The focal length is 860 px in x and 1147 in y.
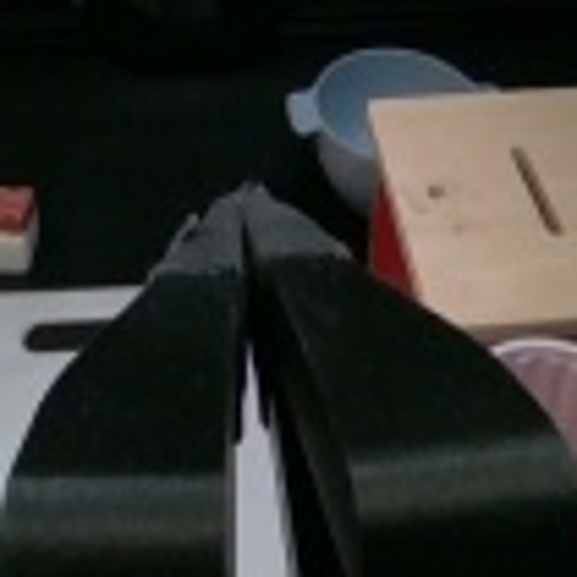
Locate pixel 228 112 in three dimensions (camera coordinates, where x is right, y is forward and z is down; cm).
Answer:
(-4.9, 69.1, -10.7)

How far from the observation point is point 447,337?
9.6 centimetres

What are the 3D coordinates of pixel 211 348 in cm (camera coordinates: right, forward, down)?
(-0.9, 9.5, 0.5)

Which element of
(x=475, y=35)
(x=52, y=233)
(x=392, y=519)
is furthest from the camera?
(x=475, y=35)

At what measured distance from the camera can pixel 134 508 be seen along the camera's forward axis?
0.074m

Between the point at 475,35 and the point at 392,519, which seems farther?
the point at 475,35

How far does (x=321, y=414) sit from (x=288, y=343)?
1.5 cm

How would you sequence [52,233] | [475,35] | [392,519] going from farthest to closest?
1. [475,35]
2. [52,233]
3. [392,519]

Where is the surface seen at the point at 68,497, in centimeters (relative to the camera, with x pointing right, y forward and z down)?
(-1.9, 7.4, 1.3)

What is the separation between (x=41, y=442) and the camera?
0.079m

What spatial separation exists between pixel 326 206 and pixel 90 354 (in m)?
0.530

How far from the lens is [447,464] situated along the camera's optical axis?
0.256ft

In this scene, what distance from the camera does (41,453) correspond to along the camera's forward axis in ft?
0.255

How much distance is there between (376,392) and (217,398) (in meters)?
0.016

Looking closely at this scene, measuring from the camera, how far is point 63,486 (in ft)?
0.245

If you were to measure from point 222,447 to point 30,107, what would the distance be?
64.9cm

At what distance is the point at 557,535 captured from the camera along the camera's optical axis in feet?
0.251

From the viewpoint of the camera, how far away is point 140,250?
580 millimetres

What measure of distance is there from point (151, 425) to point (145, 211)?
53.3 centimetres

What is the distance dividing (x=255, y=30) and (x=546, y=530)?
67.1 cm

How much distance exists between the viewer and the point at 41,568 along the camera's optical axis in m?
0.072

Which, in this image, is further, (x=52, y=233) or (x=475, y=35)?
(x=475, y=35)
